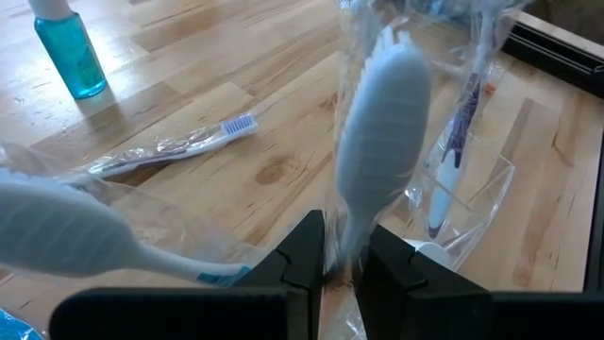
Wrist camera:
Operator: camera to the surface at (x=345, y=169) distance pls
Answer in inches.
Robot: 2.5 in
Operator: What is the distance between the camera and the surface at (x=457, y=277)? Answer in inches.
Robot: 2.4 in
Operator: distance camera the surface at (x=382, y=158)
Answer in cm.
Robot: 6.1 cm
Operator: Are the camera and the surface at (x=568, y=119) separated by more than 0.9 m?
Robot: nope
